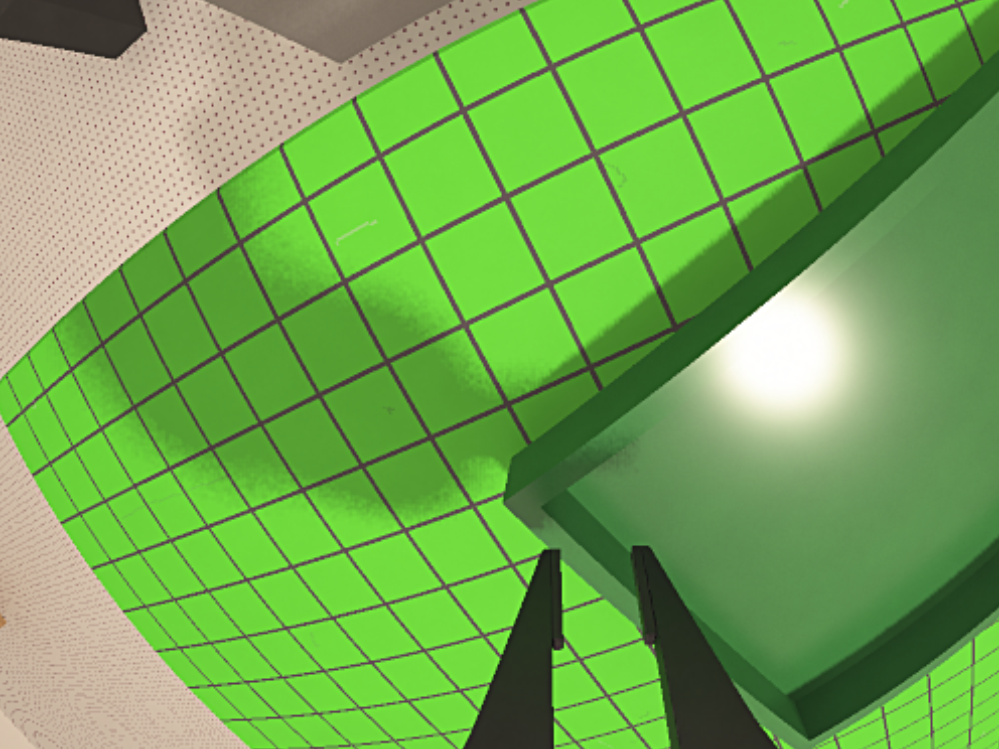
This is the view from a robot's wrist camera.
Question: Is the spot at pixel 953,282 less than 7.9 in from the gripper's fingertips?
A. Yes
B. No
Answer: A

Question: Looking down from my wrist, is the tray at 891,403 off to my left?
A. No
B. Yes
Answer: A

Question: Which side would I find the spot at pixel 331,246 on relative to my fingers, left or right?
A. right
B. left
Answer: B

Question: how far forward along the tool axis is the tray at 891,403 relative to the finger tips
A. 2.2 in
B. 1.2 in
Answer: B

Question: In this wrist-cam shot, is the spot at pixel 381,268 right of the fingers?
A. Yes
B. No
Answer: B

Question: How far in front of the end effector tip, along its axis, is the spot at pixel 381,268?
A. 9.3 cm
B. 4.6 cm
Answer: B

